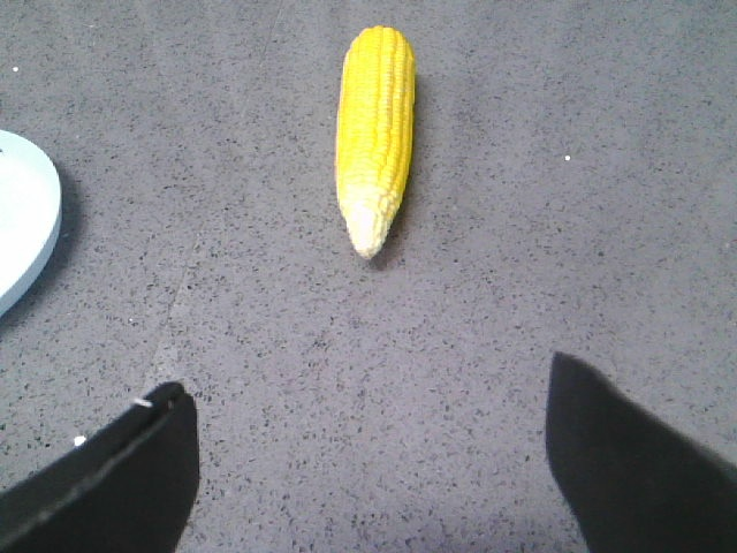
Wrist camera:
- Would a move to the left bring the gripper in line with the plate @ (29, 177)?
(A) No
(B) Yes
- (B) Yes
- Tool tip moves 8 inches along its heading. Still short of the corn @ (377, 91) afterwards?
(A) No
(B) Yes
- (B) Yes
- Homework: in the wrist camera image, how far above or below the gripper axis is the corn?
(A) 1.8 inches down
(B) 1.8 inches up
- (B) 1.8 inches up
